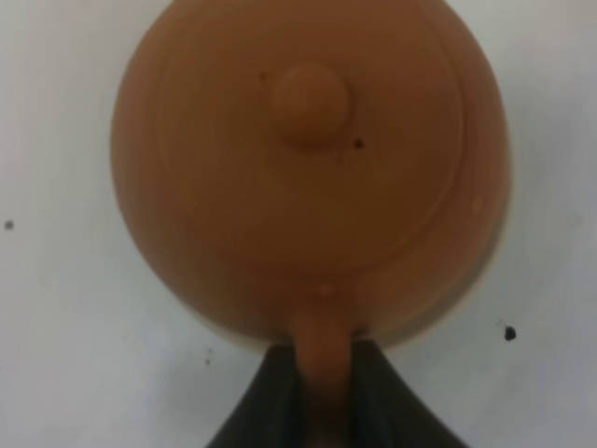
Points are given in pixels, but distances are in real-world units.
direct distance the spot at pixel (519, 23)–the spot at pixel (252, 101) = 0.098 m
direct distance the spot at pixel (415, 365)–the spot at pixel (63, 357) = 0.102 m
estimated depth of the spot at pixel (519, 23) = 0.175 m
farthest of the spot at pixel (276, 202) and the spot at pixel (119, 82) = The spot at pixel (119, 82)
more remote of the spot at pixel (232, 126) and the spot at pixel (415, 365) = The spot at pixel (415, 365)
